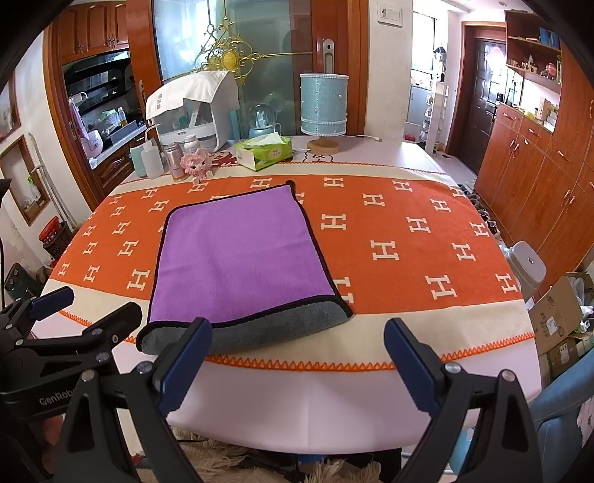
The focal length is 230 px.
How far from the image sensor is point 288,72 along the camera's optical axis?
620mm

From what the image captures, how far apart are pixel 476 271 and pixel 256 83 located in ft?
2.881

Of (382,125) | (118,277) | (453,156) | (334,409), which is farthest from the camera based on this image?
(453,156)

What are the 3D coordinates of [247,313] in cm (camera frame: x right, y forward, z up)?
(-6.8, 29.5, -7.8)

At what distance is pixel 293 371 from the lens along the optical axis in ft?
0.805

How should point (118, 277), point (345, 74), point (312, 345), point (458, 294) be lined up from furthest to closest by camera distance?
point (345, 74)
point (118, 277)
point (458, 294)
point (312, 345)

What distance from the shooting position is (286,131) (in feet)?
2.684

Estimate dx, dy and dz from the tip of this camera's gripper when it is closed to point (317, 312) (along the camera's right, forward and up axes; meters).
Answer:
(0.023, 0.143, -0.033)

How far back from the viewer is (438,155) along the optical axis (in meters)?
2.452

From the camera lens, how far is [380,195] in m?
0.473

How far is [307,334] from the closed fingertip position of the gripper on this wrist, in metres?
0.155

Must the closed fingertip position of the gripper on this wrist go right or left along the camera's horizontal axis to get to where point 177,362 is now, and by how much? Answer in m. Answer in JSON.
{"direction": "left", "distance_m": 0.052}

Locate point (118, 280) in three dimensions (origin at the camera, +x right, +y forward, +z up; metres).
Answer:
(-0.349, 0.342, -0.048)

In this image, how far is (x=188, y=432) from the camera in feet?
0.638

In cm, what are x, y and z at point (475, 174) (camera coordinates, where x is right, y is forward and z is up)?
(227.3, 211.5, 104.6)

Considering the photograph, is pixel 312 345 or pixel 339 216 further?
pixel 339 216

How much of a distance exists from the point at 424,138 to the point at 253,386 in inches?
134.69

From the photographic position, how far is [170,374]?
72 mm

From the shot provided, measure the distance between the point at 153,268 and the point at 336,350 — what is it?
1.127 ft

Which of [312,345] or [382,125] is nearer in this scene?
[312,345]

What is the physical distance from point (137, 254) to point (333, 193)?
1.449ft

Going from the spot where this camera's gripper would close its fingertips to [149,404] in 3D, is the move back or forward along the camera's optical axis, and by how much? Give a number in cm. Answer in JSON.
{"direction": "back", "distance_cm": 7.5}

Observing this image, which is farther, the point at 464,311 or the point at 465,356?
the point at 464,311

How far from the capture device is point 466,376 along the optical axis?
64 millimetres

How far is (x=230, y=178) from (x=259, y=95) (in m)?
0.425

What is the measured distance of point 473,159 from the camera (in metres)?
2.091

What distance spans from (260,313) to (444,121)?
339.4cm
